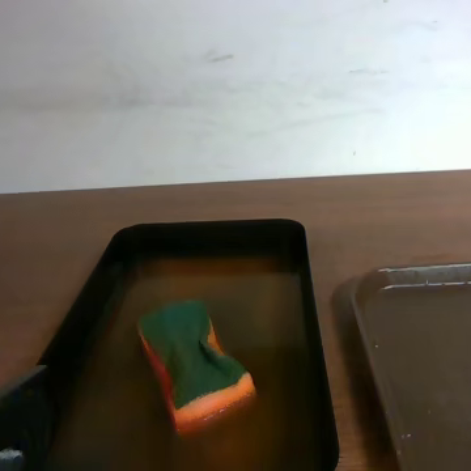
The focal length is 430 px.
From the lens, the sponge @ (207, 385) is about 0.268 meters away.
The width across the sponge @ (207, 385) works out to 0.048 meters.
